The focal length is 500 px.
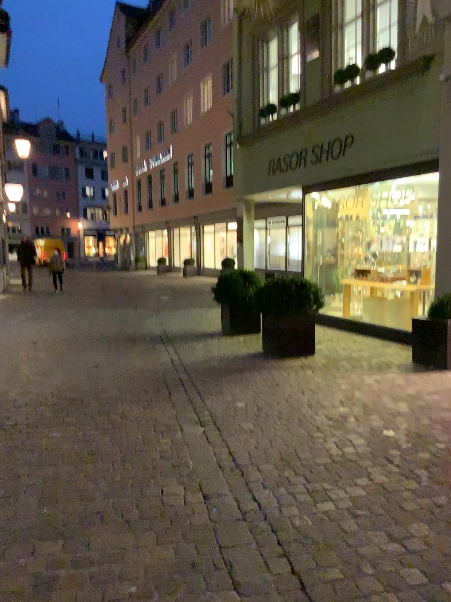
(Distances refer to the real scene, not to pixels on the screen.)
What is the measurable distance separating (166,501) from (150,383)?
2.27 meters

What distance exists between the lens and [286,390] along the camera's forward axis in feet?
14.9

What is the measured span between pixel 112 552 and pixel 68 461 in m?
1.00

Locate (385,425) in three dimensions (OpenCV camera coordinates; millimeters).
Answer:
(1159, 946, 3590)

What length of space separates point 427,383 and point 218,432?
88.6 inches

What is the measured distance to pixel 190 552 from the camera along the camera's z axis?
2129mm

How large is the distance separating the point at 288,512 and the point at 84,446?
144cm

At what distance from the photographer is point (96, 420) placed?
3.71m

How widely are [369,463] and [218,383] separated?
2027mm

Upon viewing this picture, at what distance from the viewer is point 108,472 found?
2846 millimetres

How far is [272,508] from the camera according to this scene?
8.20 feet

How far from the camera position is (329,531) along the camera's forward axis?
2.29 m

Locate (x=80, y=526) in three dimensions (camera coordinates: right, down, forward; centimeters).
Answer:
(-67, 107, 230)

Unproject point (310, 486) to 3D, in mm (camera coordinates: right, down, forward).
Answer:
(466, 1047, 2711)

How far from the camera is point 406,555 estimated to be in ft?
6.91

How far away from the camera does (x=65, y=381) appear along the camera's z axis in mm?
4793

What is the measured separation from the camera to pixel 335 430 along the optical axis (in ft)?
11.6
